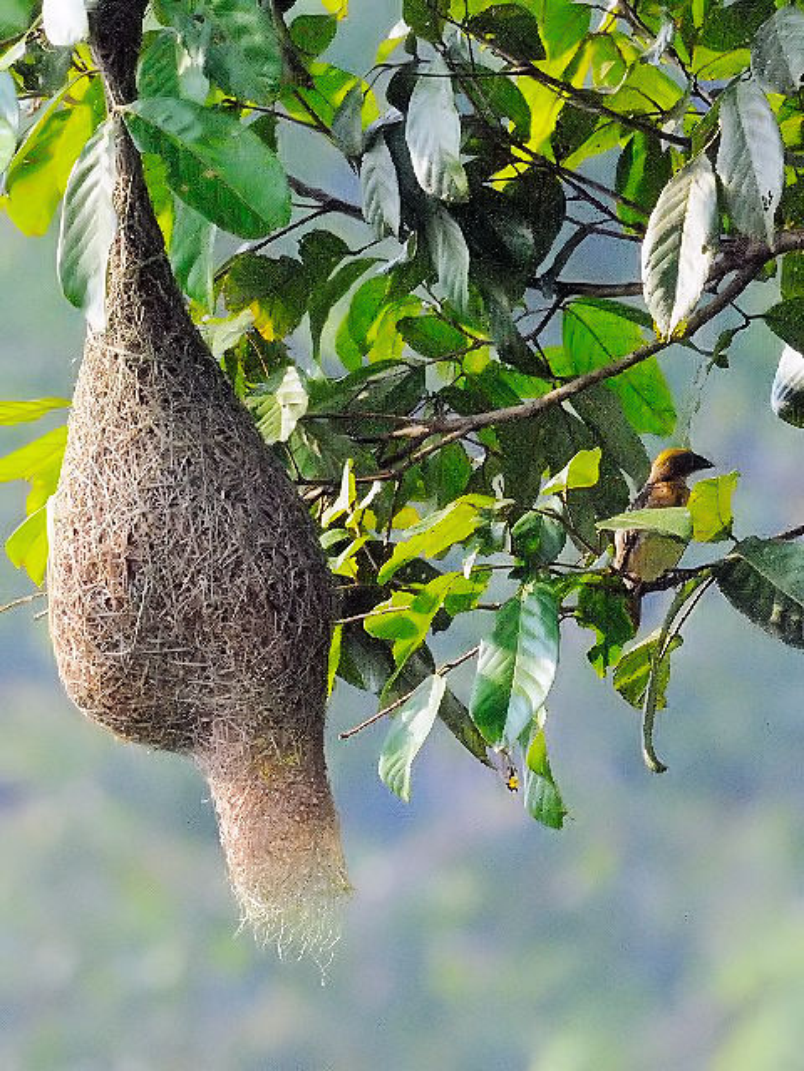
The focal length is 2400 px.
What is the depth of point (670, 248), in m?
1.192
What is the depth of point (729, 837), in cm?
220.8
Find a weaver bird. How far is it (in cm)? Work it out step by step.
Position in the image: (654, 544)
Opposite edges: (632, 620), (682, 450)
Apparent span = √((682 - 632)² + (620 - 450)²) = 177 px
Physical span ≈ 12.5 cm
Distance from the camera = focal length × physical span / apparent span = 2400 × 12.5 / 177 = 169.5 cm
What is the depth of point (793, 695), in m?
2.198
